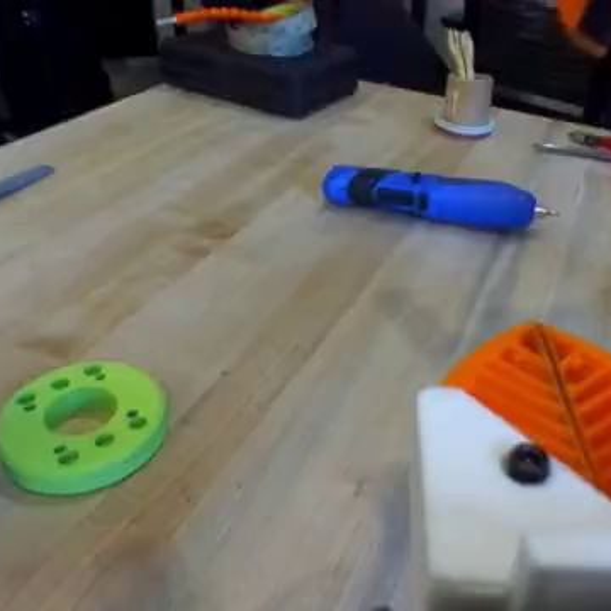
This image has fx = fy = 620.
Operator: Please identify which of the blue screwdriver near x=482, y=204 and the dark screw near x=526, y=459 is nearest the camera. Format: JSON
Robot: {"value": "dark screw"}
